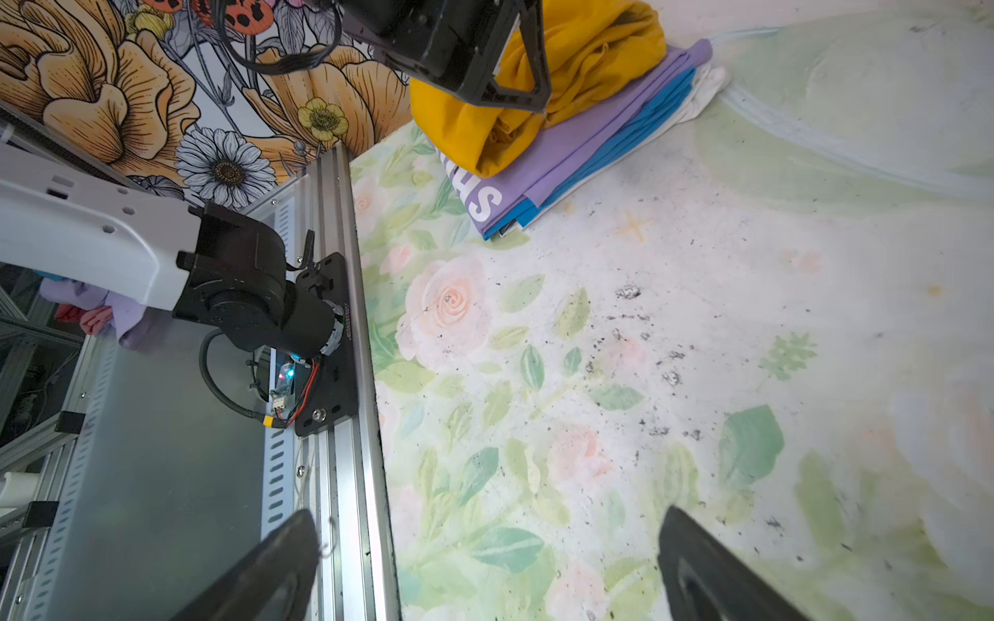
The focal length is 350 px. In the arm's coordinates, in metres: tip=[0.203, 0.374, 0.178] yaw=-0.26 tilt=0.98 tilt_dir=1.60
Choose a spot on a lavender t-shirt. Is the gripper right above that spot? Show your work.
Lavender t-shirt: pixel (565, 150)
Going straight down, the gripper lands at: (579, 515)
Gap right in the image ~ 0.026 m, after correcting for the viewing angle (in raw pixels, the point is left of the landing spot)
Gap up in the image ~ 0.264 m
Image right, in the arm's axes = (cos(yaw), sin(yaw)) = (cos(-0.26), sin(-0.26)) = (0.966, -0.257)
Image up, in the arm's axes = (-sin(yaw), cos(yaw)) = (0.257, 0.966)
Move = gap right * image right + gap up * image up = 0.026 * (0.966, -0.257) + 0.264 * (0.257, 0.966) = (0.093, 0.248) m
Goal = tip + move = (0.203, 0.374) + (0.093, 0.248) = (0.296, 0.622) m
Distance to move = sqrt(0.093**2 + 0.248**2) = 0.265 m
Lined up (within 0.02 m)? 0.265 >= 0.02, so no
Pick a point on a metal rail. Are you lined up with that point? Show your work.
Metal rail: pixel (369, 414)
Going straight down, the gripper lands at: (579, 515)
Gap right in the image ~ -0.187 m
Gap up in the image ~ 0.081 m
Image right, in the arm's axes = (cos(yaw), sin(yaw)) = (cos(-0.26), sin(-0.26)) = (0.966, -0.257)
Image up, in the arm's axes = (-sin(yaw), cos(yaw)) = (0.257, 0.966)
Move = gap right * image right + gap up * image up = -0.187 * (0.966, -0.257) + 0.081 * (0.257, 0.966) = (-0.160, 0.126) m
Goal = tip + move = (0.203, 0.374) + (-0.160, 0.126) = (0.043, 0.500) m
Distance to move = sqrt((-0.160)**2 + 0.126**2) = 0.204 m
Lined up (within 0.02 m)? 0.204 >= 0.02, so no
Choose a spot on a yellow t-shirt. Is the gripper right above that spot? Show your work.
Yellow t-shirt: pixel (591, 48)
Going straight down, the gripper lands at: (579, 515)
Gap right in the image ~ 0.061 m
Gap up in the image ~ 0.326 m
Image right, in the arm's axes = (cos(yaw), sin(yaw)) = (cos(-0.26), sin(-0.26)) = (0.966, -0.257)
Image up, in the arm's axes = (-sin(yaw), cos(yaw)) = (0.257, 0.966)
Move = gap right * image right + gap up * image up = 0.061 * (0.966, -0.257) + 0.326 * (0.257, 0.966) = (0.143, 0.299) m
Goal = tip + move = (0.203, 0.374) + (0.143, 0.299) = (0.346, 0.673) m
Distance to move = sqrt(0.143**2 + 0.299**2) = 0.331 m
Lined up (within 0.02 m)? 0.331 >= 0.02, so no
